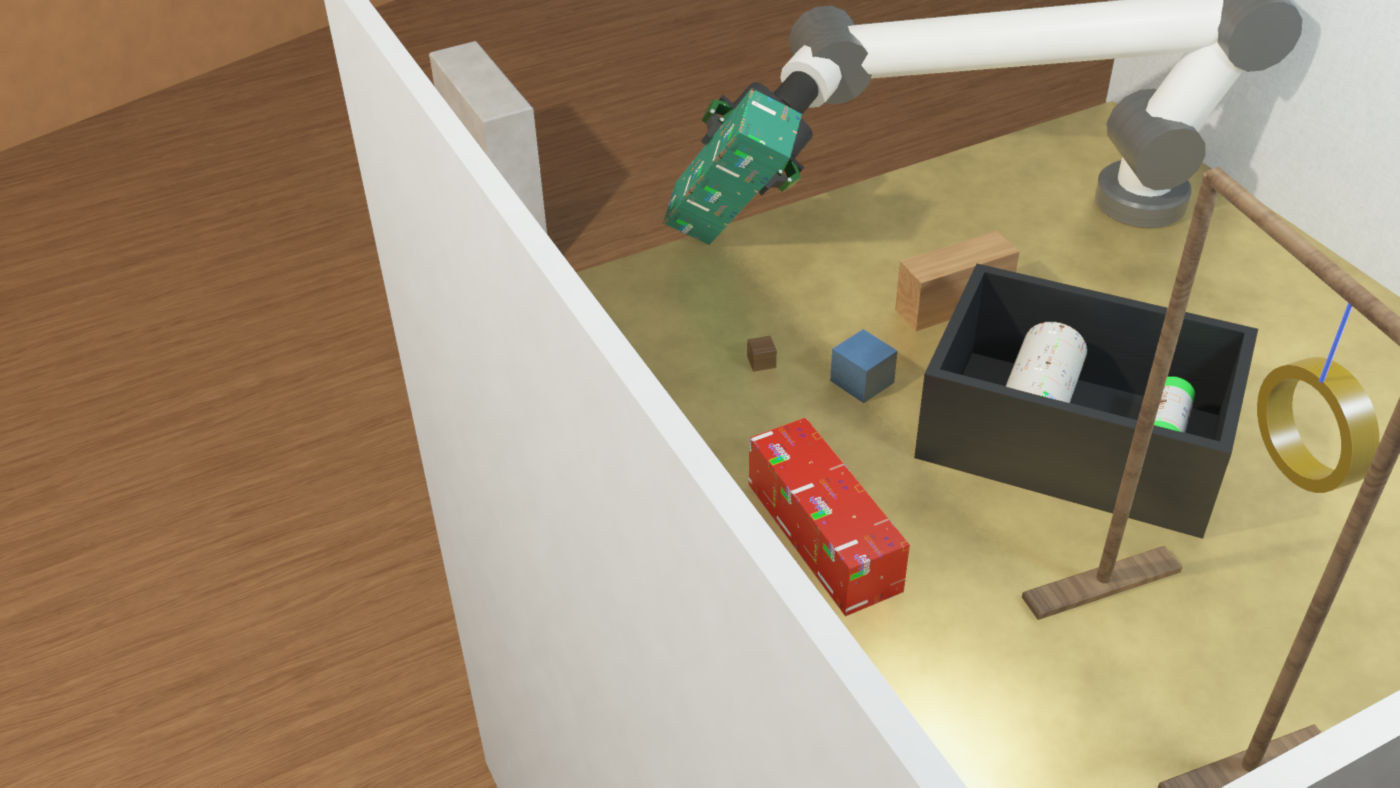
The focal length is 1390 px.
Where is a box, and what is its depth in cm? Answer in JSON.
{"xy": [732, 167], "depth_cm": 161.9}
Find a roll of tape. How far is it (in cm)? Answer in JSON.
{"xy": [1347, 415], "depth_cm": 96.9}
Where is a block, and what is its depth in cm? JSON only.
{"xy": [863, 365], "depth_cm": 152.7}
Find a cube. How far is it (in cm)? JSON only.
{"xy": [761, 353], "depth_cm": 157.8}
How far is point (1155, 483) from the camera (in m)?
1.38
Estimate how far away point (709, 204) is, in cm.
169.3
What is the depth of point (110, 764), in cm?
230.5
